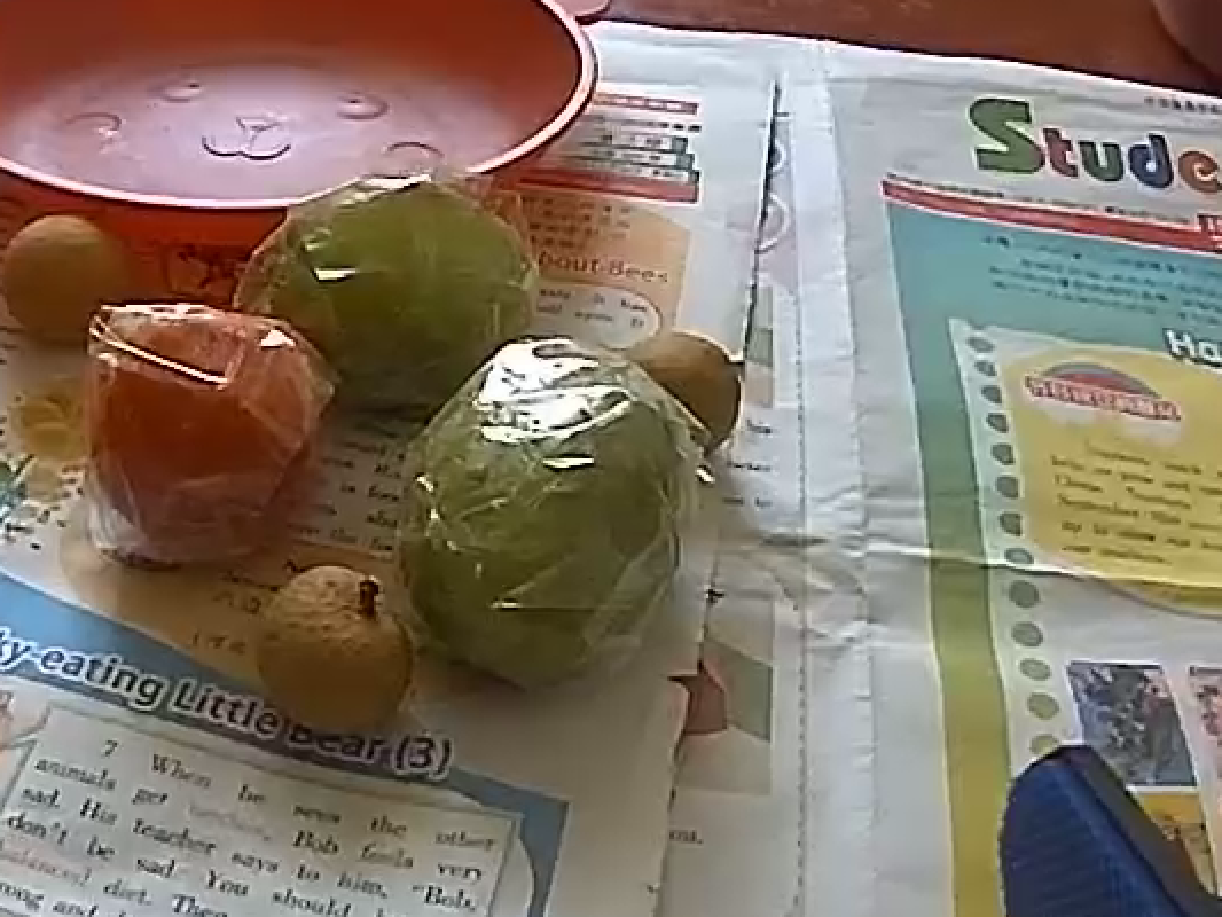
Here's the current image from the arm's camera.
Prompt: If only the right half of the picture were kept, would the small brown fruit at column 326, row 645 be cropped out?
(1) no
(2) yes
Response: 2

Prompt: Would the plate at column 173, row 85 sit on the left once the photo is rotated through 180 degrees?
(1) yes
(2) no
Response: 2

